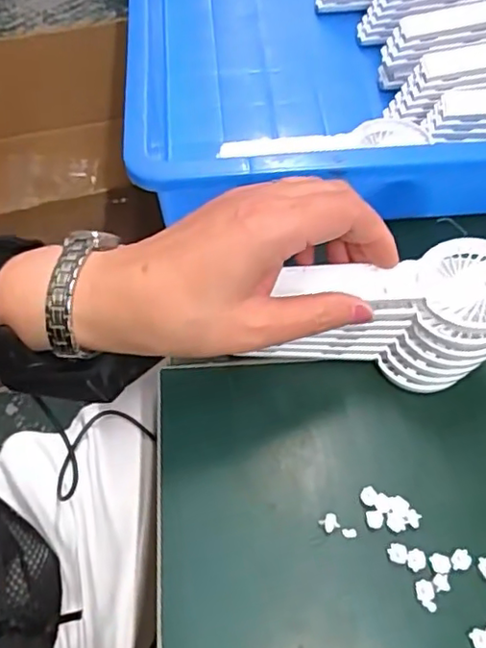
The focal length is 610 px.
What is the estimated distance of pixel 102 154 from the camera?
129.4 cm

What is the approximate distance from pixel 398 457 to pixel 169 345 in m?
0.15

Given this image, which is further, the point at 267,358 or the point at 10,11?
the point at 10,11

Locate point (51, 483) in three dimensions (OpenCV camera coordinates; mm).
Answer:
(-143, 117, 465)

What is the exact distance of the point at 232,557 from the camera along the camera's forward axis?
0.32m

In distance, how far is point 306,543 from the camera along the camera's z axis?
322mm

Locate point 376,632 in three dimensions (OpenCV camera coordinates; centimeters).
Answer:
(6.4, 14.7, 30.2)

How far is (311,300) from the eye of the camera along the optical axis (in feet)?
0.99

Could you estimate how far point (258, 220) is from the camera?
0.27m

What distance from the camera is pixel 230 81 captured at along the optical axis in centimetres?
54.6

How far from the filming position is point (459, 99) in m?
0.41

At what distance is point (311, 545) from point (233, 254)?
159 millimetres

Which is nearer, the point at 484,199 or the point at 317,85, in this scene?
the point at 484,199

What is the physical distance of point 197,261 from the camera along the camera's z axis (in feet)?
0.88

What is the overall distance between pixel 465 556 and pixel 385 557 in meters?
0.04

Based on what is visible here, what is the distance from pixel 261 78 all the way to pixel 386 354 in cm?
31.0

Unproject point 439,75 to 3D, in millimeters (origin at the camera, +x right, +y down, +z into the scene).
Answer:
(142, -180, 434)

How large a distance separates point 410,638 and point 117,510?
0.24m

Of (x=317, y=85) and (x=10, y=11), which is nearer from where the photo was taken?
(x=317, y=85)

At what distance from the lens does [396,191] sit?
0.40 m

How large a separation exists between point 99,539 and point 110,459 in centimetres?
5.9

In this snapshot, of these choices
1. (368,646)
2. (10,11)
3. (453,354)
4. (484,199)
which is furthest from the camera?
(10,11)

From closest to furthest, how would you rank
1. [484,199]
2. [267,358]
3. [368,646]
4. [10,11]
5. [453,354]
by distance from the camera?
1. [368,646]
2. [453,354]
3. [267,358]
4. [484,199]
5. [10,11]
